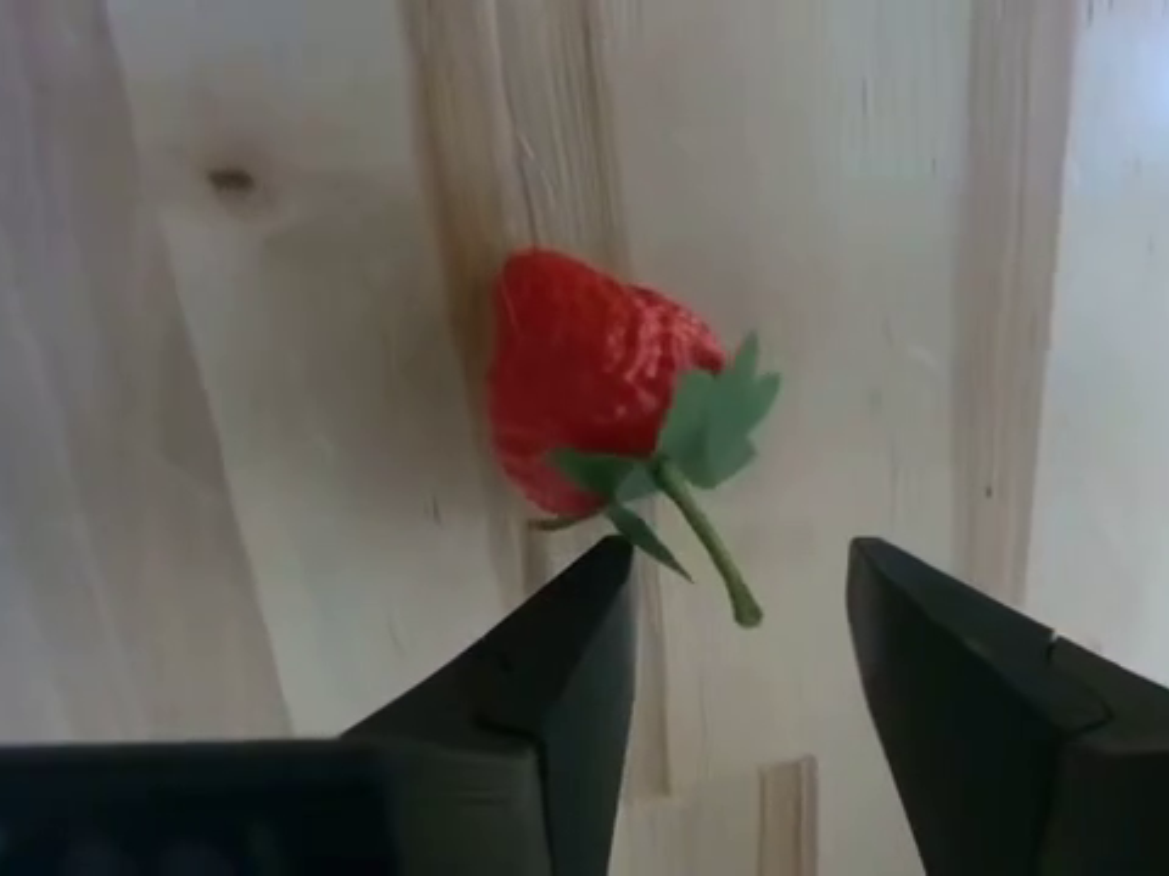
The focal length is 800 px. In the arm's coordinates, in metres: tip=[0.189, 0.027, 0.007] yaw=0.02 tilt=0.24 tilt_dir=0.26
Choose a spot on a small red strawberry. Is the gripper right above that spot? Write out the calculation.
Small red strawberry: at (624, 412)
Going straight down, the gripper lands at: (719, 509)
Offset right in the picture ≈ -0.018 m
Offset up in the picture ≈ 0.021 m
Picture right, in the arm's axes = (cos(yaw), sin(yaw)) = (cos(0.02), sin(0.02)) = (1.000, 0.020)
Picture up, in the arm's axes = (-sin(yaw), cos(yaw)) = (-0.020, 1.000)
Move = offset right × picture right + offset up × picture up = -0.018 × (1.000, 0.020) + 0.021 × (-0.020, 1.000) = (-0.018, 0.021) m
Target = tip + move = (0.189, 0.027) + (-0.018, 0.021) = (0.171, 0.048) m
Length of the move = √((-0.018)² + 0.021²) = 0.028 m
Lined up (within 0.02 m)? 0.028 ≥ 0.02, so no
